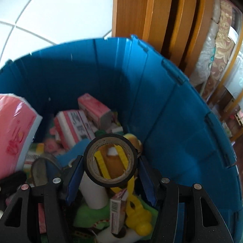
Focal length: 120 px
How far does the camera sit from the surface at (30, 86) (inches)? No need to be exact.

About 10 inches

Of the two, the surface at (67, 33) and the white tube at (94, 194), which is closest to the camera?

The white tube at (94, 194)

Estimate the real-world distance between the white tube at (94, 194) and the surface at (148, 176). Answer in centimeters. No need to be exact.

About 13 centimeters

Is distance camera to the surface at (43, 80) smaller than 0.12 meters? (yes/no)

No

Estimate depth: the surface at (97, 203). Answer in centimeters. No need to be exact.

About 16 centimeters

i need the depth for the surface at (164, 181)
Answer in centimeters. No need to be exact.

About 7 centimeters

